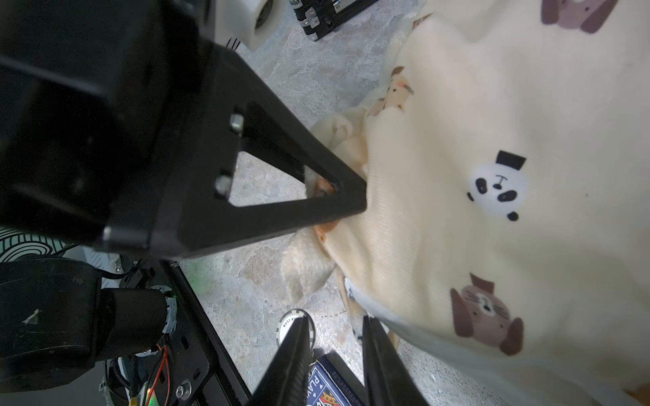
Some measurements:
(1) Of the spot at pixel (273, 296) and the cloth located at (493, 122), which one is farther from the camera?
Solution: spot at pixel (273, 296)
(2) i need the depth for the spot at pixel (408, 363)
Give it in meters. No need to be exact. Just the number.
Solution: 0.18
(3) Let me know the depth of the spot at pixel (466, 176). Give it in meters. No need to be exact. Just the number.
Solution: 0.14
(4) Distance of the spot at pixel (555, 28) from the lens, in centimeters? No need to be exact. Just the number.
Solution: 13
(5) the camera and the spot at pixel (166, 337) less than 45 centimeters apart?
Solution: Yes.
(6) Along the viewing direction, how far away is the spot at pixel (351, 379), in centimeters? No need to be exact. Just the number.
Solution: 19
